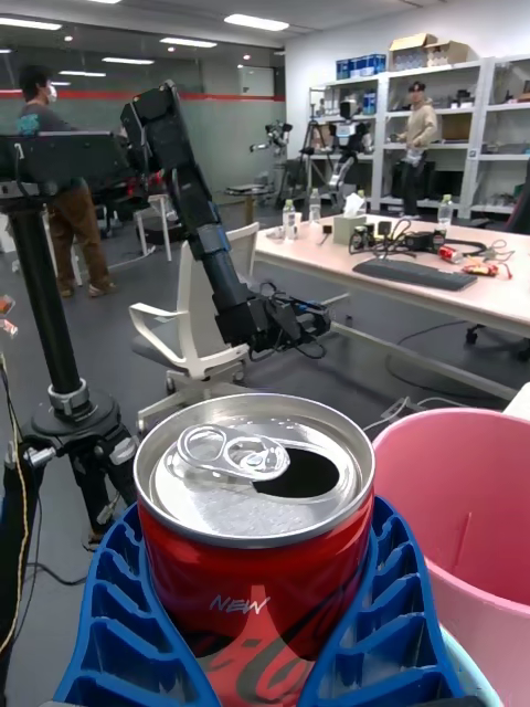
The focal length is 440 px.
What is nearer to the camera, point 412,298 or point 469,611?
point 469,611

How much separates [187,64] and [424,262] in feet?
20.791

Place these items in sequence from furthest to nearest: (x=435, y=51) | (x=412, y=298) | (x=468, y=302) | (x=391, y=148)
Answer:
(x=391, y=148) > (x=435, y=51) > (x=412, y=298) > (x=468, y=302)

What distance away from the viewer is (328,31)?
21.870ft

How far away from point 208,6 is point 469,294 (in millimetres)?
6148

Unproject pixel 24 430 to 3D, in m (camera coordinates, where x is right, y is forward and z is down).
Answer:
(-0.282, 0.509, 0.088)

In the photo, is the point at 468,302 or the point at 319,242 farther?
the point at 319,242

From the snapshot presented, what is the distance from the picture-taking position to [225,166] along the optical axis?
706.8 cm

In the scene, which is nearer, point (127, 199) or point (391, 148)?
point (127, 199)

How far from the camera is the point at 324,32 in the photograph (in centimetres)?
669.9

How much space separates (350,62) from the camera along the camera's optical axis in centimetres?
647.1

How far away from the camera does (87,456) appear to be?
529mm

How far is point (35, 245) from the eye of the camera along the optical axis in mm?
437

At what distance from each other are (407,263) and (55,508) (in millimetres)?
1726

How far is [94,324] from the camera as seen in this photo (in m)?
3.387

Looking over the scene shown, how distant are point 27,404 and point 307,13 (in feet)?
21.225

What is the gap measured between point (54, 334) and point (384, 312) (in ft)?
10.054

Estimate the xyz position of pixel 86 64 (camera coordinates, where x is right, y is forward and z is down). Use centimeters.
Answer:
(-240.3, 585.1, -397.0)

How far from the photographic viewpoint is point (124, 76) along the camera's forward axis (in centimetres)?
609.5

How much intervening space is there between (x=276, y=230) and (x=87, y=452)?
6.685ft

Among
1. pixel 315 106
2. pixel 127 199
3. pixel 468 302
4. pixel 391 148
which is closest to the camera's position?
pixel 468 302

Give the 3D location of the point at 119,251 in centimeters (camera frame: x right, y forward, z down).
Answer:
(-178.7, 539.9, -130.5)

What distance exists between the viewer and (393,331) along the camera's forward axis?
2962 millimetres
